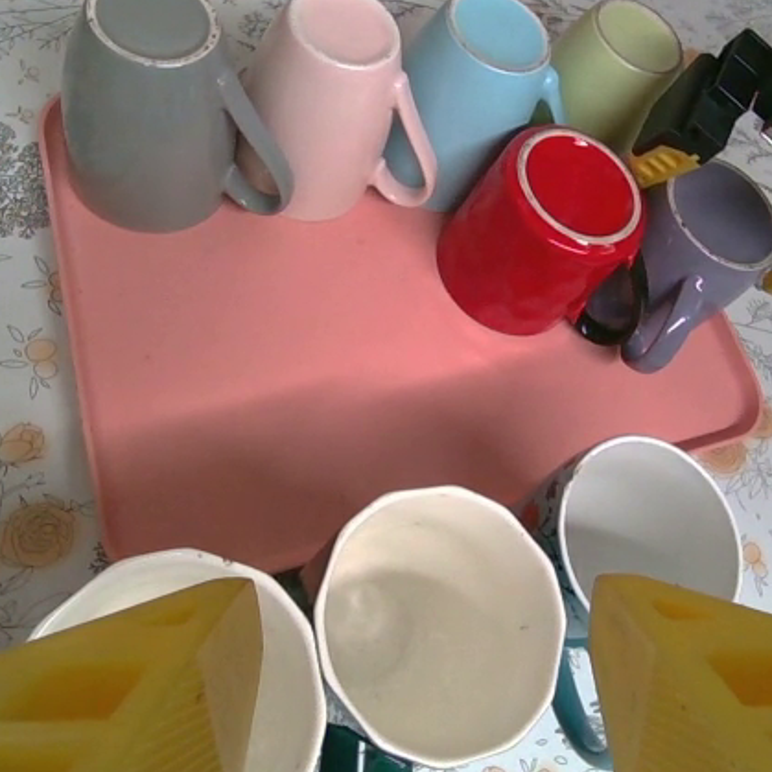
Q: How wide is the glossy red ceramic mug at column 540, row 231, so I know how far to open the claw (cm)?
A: 8.1
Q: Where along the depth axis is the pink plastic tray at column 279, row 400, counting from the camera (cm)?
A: 34.9
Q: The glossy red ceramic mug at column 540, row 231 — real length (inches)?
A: 4.5
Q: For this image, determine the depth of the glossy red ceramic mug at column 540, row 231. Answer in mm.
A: 340
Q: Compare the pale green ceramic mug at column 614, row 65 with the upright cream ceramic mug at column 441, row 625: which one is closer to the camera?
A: upright cream ceramic mug
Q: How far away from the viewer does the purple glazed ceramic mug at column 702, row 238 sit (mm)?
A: 370
